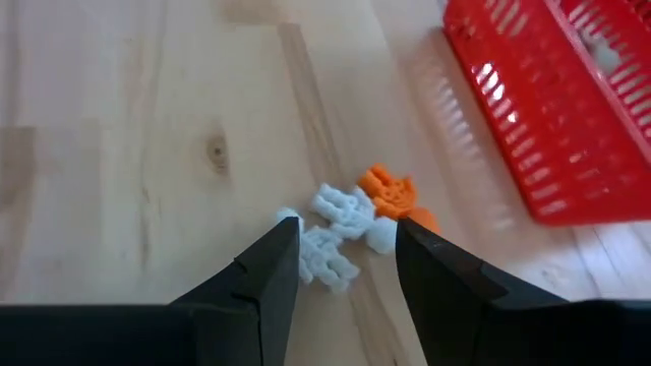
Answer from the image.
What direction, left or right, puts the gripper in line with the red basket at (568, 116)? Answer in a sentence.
To grasp the red basket at (568, 116), the jaws have to slide right.

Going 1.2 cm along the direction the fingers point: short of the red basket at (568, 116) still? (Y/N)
Y

